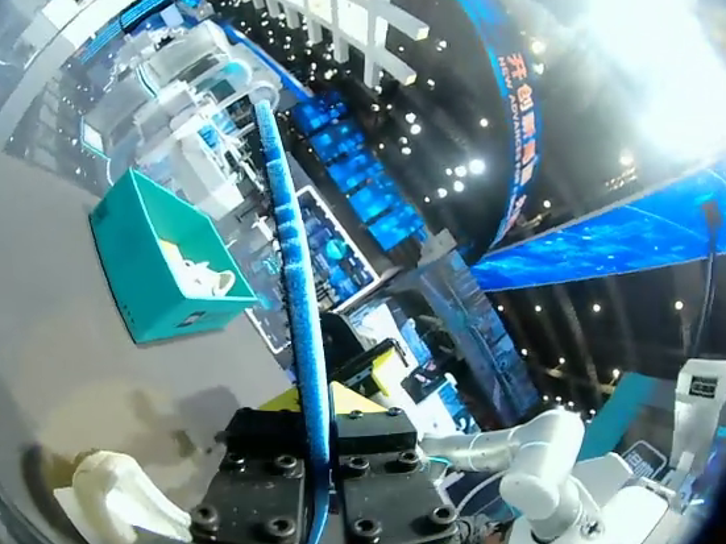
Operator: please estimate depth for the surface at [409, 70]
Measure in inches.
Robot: approx. 167.5 in
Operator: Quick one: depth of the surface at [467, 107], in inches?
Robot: approx. 160.5 in
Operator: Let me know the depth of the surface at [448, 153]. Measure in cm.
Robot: approx. 509.2 cm
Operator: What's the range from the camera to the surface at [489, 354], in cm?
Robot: approx. 267.1 cm
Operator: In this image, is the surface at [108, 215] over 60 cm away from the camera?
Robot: no
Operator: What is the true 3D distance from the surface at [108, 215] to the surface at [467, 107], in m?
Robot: approx. 5.225 m
